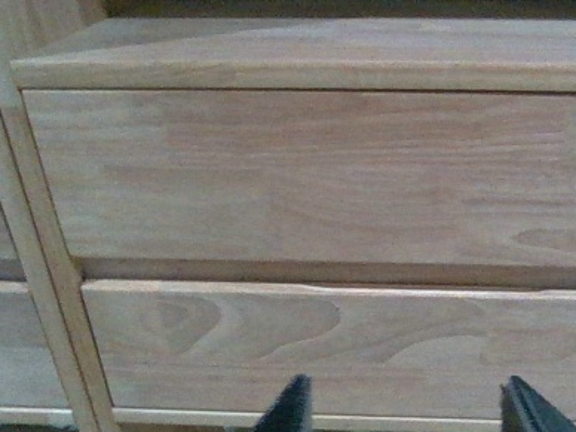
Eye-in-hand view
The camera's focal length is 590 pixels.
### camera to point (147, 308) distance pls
Maybe 494 mm.

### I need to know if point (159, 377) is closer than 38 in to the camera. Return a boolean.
true

